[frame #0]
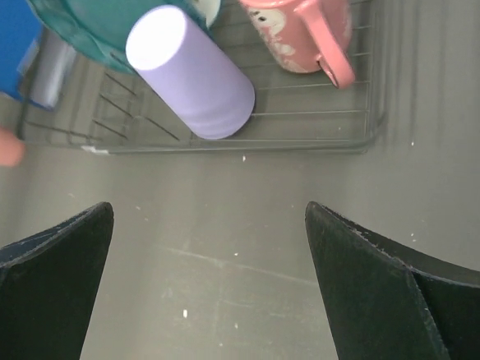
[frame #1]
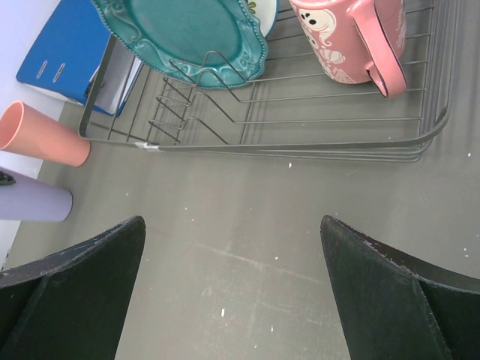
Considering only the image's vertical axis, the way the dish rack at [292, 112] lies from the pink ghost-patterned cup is down.
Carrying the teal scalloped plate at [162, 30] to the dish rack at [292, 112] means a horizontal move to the right in the frame.
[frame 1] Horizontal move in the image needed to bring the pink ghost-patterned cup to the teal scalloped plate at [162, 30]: left.
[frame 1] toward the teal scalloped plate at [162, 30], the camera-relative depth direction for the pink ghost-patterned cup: farther
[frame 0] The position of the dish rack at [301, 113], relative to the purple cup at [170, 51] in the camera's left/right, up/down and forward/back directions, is 5.1 inches right, 1.2 inches down and 4.1 inches forward.
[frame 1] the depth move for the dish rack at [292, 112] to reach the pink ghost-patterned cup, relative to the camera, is closer
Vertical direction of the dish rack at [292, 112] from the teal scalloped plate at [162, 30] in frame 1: down
